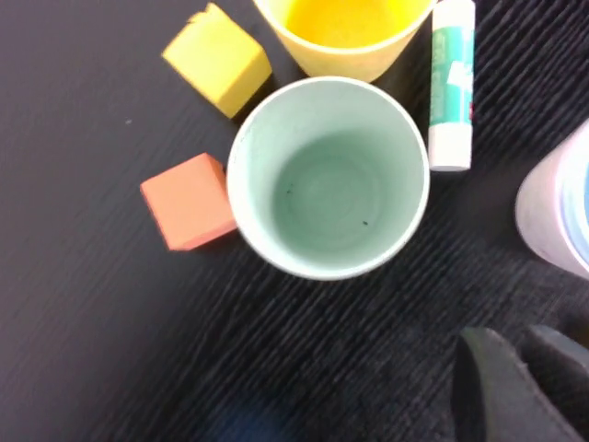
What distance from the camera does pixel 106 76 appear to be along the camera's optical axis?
1.087 feet

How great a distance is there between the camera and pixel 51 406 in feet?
1.04

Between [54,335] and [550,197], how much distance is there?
0.27 metres

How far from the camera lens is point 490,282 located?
29.8cm

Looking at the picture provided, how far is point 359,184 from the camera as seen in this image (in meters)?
0.28

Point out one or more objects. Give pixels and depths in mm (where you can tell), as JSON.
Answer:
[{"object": "orange block", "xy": [189, 202], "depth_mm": 271}, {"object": "green cup", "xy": [329, 189], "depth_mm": 283}, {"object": "yellow cup", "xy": [345, 31], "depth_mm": 297}, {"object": "glue stick", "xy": [451, 83]}, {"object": "yellow block", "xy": [218, 57], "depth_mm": 272}]

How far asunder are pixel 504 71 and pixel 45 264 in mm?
278

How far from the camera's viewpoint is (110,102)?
1.082 feet

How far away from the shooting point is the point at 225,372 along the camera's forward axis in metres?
0.31

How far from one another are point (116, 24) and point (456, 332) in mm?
262

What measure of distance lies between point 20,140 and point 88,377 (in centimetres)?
14.4

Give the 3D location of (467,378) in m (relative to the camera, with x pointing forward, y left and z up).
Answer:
(0.092, -0.028, -0.025)

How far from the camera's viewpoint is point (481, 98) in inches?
11.90

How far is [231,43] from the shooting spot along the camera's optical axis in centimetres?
27.1

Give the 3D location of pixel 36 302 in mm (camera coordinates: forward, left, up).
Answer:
(325, 149, -44)
